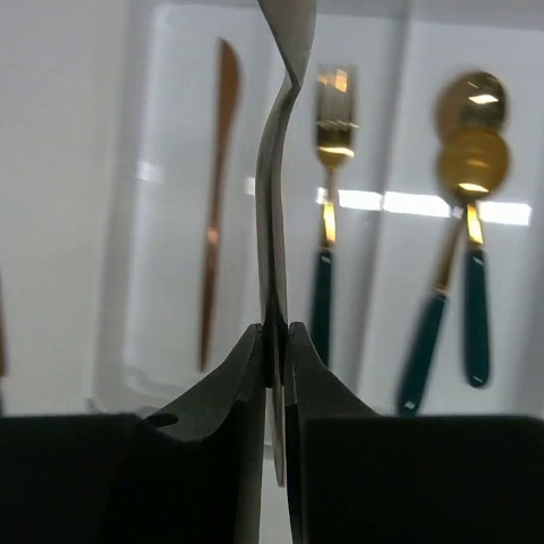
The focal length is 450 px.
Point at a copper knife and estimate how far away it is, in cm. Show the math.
Position in the image: (228, 82)
Edges: (210, 341), (230, 44)
Apparent span = sqrt((230 - 210)^2 + (341 - 44)^2) = 298 px
Real span: about 18.9 cm
Distance from the camera = focal length * real span / apparent span = 450 * 18.9 / 298 = 28.5 cm
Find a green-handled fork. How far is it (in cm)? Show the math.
Position in the image: (336, 125)
Edges: (331, 329), (337, 67)
Apparent span = sqrt((337 - 331)^2 + (329 - 67)^2) = 262 px
Real span: about 16.0 cm
Distance from the camera = focal length * real span / apparent span = 450 * 16.0 / 262 = 27.5 cm
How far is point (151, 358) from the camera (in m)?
0.304
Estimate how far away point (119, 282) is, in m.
0.306
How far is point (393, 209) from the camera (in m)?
0.275
